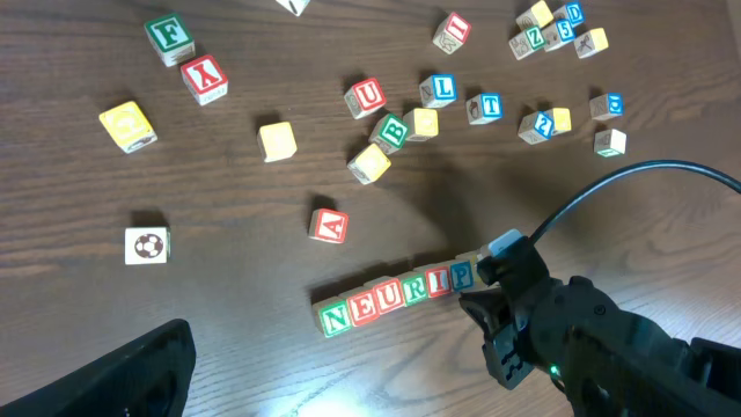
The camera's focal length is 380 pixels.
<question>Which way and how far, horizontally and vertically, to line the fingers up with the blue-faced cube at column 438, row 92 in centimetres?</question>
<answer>7.5 centimeters right / 0.2 centimeters up</answer>
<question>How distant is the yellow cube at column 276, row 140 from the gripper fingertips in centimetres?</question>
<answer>30.0 centimeters</answer>
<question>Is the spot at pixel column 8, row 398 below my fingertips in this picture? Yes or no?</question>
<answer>yes</answer>
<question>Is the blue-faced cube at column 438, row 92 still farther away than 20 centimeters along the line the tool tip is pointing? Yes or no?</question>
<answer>yes</answer>
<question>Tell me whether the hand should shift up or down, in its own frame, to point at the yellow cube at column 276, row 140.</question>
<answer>down</answer>
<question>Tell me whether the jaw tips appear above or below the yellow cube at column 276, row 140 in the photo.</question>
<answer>below</answer>
